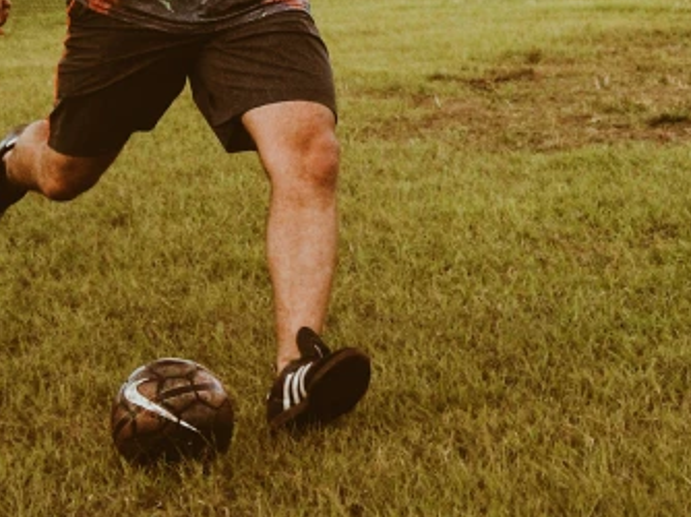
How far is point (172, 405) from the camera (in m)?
3.916
